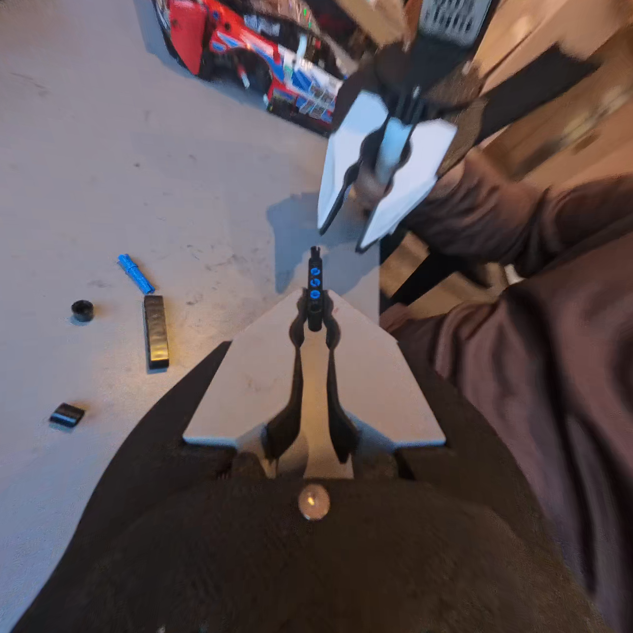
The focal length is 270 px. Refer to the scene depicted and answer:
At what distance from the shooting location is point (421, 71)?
179 mm

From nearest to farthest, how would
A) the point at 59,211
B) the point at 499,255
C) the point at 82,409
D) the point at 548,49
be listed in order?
the point at 82,409
the point at 59,211
the point at 499,255
the point at 548,49

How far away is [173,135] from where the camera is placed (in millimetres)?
202

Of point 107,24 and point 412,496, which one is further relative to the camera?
point 107,24

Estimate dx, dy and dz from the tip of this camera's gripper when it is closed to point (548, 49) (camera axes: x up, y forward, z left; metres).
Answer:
(0.946, 0.804, -0.837)

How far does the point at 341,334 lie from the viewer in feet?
0.323

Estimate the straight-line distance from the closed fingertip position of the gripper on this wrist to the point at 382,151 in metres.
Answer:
0.139

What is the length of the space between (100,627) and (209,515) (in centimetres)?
1.7

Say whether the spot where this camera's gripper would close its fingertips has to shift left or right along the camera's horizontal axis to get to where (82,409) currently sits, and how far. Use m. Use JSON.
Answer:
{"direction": "left", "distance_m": 0.095}

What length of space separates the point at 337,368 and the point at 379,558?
4.7 centimetres

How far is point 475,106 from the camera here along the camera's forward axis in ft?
0.576

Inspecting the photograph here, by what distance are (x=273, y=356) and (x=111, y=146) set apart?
0.612 feet

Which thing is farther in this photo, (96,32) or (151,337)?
(96,32)

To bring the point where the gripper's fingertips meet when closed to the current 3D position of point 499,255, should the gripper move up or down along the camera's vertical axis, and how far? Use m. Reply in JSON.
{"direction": "up", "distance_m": 0.068}

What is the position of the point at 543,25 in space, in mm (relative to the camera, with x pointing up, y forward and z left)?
(4179, 3815, -3265)

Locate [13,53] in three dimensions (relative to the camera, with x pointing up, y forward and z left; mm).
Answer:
(159, 160, 183)

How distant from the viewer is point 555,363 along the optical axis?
210 millimetres

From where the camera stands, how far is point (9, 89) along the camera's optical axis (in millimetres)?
149

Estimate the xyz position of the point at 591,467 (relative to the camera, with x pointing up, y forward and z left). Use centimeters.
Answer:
(-9.8, 17.1, -17.8)

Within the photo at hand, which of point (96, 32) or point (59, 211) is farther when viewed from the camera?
point (96, 32)

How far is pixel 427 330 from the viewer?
1.001 feet

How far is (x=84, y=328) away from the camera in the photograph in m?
0.122

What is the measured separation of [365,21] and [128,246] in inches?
26.90

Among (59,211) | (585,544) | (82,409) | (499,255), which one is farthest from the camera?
(499,255)

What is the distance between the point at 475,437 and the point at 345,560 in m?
0.042

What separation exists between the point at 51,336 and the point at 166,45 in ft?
0.923

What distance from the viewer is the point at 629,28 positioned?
378.2cm
